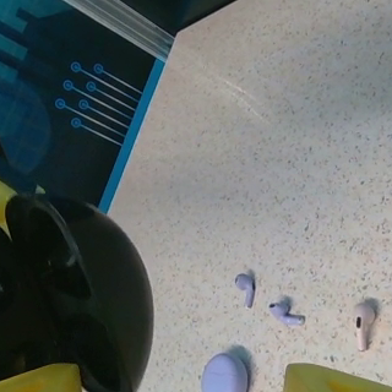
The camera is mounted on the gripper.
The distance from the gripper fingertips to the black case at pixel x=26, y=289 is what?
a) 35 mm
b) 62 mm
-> a
